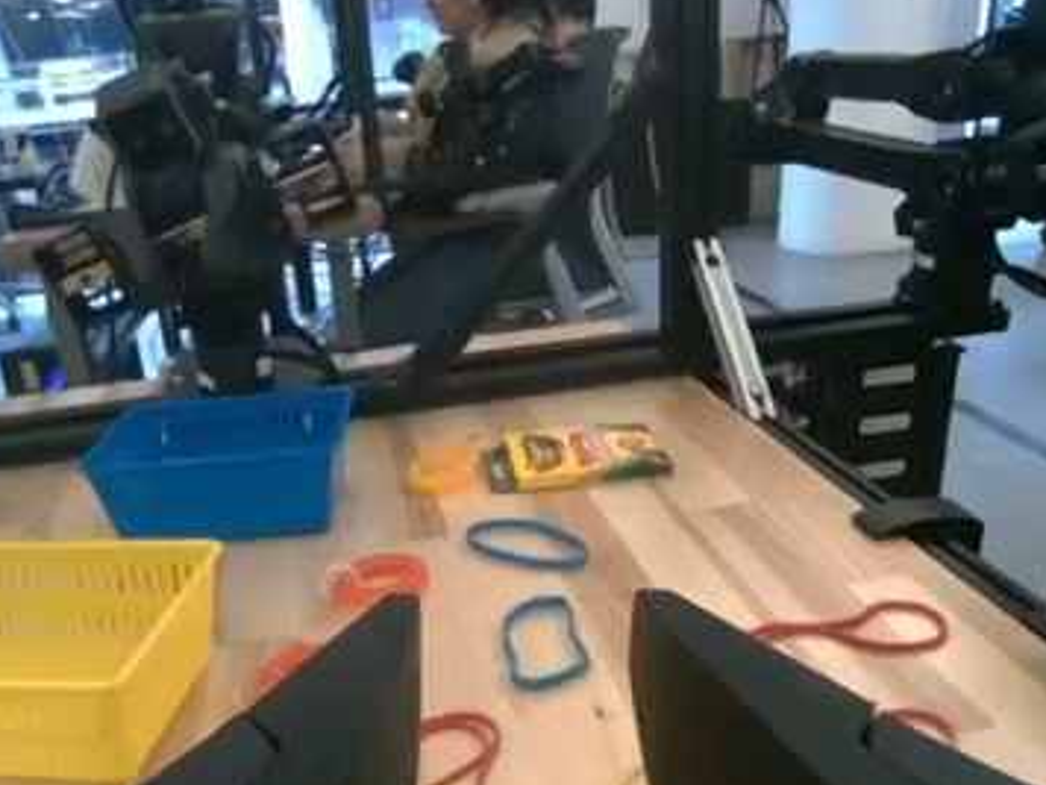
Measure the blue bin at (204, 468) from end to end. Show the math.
True size: about 14.8 cm
Edge pixels: (90, 479), (342, 459)
Size in pixels = sqrt((342 - 90)^2 + (479 - 459)^2) = 253 px
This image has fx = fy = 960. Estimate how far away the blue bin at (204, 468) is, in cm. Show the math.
Distance from the camera = focal length * true size / size in pixels = 960 * 14.8 / 253 = 56.2 cm
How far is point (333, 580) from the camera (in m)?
0.514
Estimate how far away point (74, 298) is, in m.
0.555
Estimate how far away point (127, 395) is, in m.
0.821
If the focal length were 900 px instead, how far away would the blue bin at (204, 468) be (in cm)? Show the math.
Distance from the camera = focal length * true size / size in pixels = 900 * 14.8 / 253 = 52.6 cm
